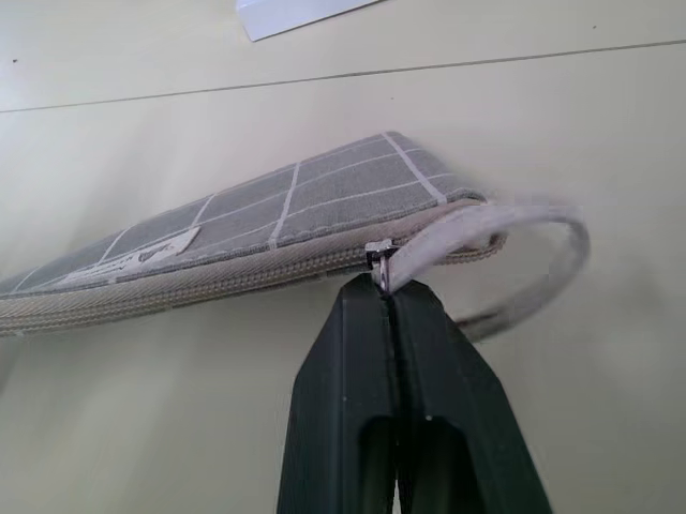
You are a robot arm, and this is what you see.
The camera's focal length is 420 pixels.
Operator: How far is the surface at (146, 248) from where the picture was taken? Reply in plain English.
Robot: The distance between the camera and the surface at (146, 248) comes out to 135 mm.
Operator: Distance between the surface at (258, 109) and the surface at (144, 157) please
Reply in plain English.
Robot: The segment joining the surface at (258, 109) and the surface at (144, 157) has a length of 78 mm.
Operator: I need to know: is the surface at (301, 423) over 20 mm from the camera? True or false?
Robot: True.
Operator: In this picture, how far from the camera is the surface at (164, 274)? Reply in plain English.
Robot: Looking through the camera, the surface at (164, 274) is about 105 mm away.
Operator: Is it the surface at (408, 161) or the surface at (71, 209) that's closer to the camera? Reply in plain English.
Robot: Weighing the surface at (408, 161) against the surface at (71, 209) for camera distance, the nearer is the surface at (408, 161).
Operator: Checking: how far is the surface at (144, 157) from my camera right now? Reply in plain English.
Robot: The estimated depth of the surface at (144, 157) from the camera is 263 mm.
